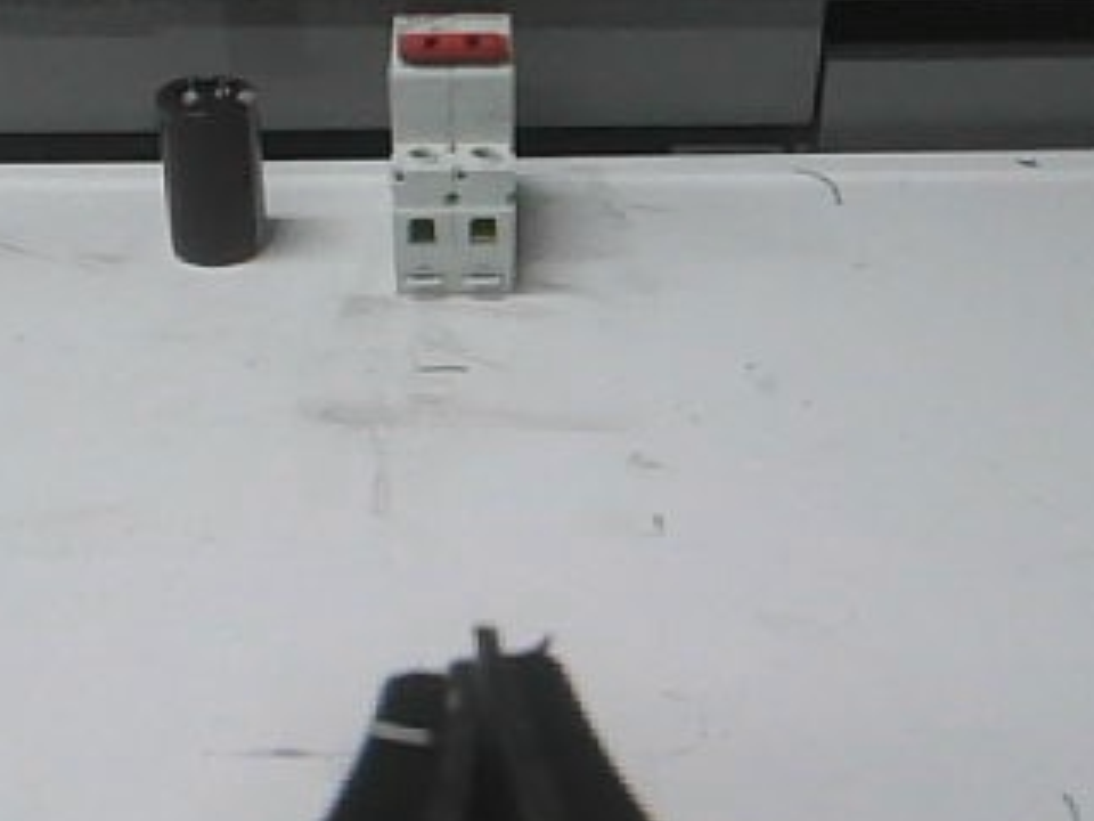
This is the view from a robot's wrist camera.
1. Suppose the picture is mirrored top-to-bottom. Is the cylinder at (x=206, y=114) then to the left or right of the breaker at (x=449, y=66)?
Left.
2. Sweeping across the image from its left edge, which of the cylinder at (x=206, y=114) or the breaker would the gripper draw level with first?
The cylinder.
